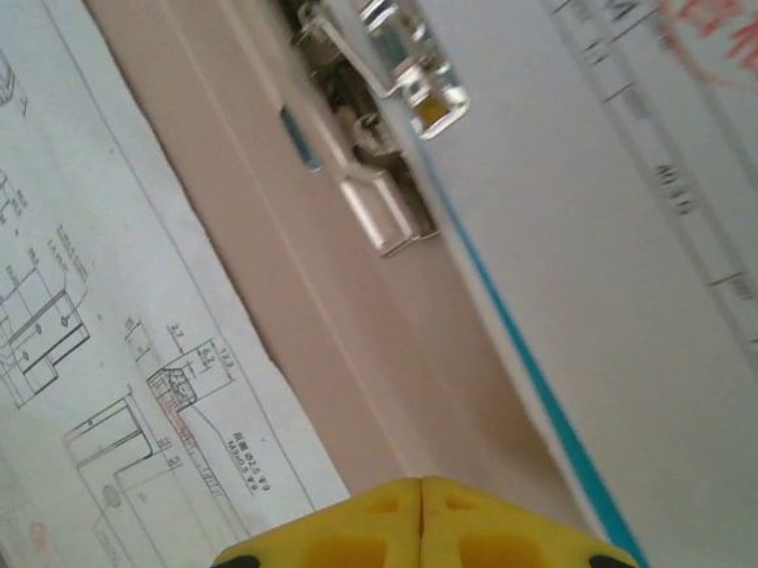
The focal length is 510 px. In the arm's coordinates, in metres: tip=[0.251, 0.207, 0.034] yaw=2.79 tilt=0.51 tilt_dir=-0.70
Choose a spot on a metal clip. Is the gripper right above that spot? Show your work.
Metal clip: at (391, 80)
Spot straight below the gripper: (467, 450)
Gap right in the image: about -0.017 m
Gap up in the image: about 0.075 m
Image right, in the arm's axes = (cos(yaw), sin(yaw)) = (cos(2.79), sin(2.79)) = (-0.939, 0.344)
Image up, in the arm's axes = (-sin(yaw), cos(yaw)) = (-0.344, -0.939)
Move = gap right * image right + gap up * image up = -0.017 * (-0.939, 0.344) + 0.075 * (-0.344, -0.939) = (-0.010, -0.076) m
Target = tip + move = (0.251, 0.207) + (-0.010, -0.076) = (0.241, 0.131) m
Length of the move = sqrt((-0.010)^2 + (-0.076)^2) = 0.077 m
Lined up (within 0.02 m)? 0.077 >= 0.02, so no
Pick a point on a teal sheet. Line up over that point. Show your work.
Teal sheet: at (549, 405)
Spot straight below the gripper: (467, 450)
Gap right in the image: about 0.017 m
Gap up in the image: about 0.015 m
Image right, in the arm's axes = (cos(yaw), sin(yaw)) = (cos(2.79), sin(2.79)) = (-0.939, 0.344)
Image up, in the arm's axes = (-sin(yaw), cos(yaw)) = (-0.344, -0.939)
Move = gap right * image right + gap up * image up = 0.017 * (-0.939, 0.344) + 0.015 * (-0.344, -0.939) = (-0.021, -0.008) m
Target = tip + move = (0.251, 0.207) + (-0.021, -0.008) = (0.230, 0.199) m
Length of the move = sqrt((-0.021)^2 + (-0.008)^2) = 0.022 m
Lined up before the move (within 0.02 m)? 0.022 >= 0.02, so no
